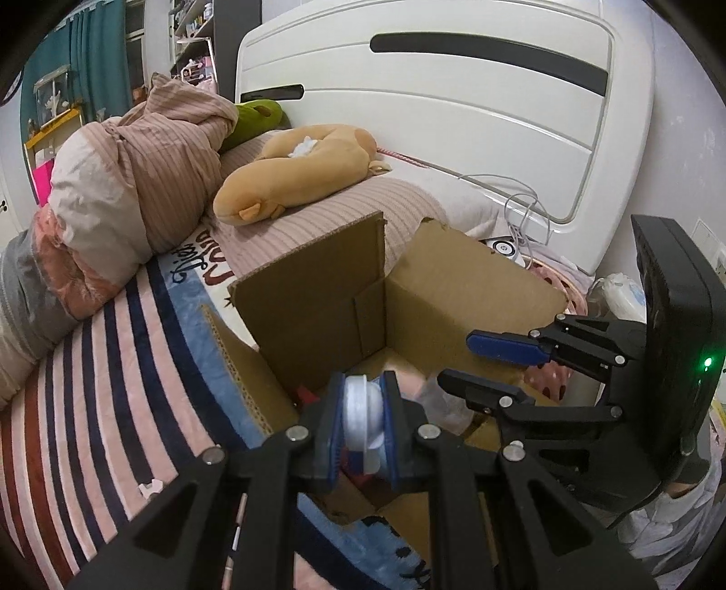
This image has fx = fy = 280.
Compute the norm of the vector from the tan plush toy located at (295, 173) to the open cardboard box located at (436, 291). [mm]
310 millimetres

Can you estimate how far point (282, 163) is from the white headboard located at (454, 91)? [mm]
364 millimetres

Can you see whether the open cardboard box located at (436, 291) or the tan plush toy located at (295, 173) is farther from the camera?
the tan plush toy

Quick one: depth of the white headboard located at (454, 91)? [mm]
402 millimetres

Give the depth of point (582, 267) relative to the camera. [mm]
390 millimetres

